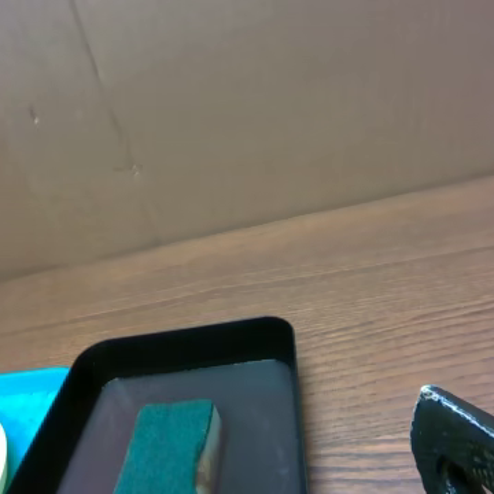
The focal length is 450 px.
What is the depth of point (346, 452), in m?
0.280
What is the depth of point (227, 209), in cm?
62.3
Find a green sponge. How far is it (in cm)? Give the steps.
Pixel: (170, 464)
Endpoints: (129, 446), (218, 446)
Apparent size = 218 − 129 = 89 px
Real size ≈ 5.8 cm
Depth = focal length × real size ÷ apparent size = 450 × 5.8 ÷ 89 = 29.3 cm
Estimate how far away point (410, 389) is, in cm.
30.9
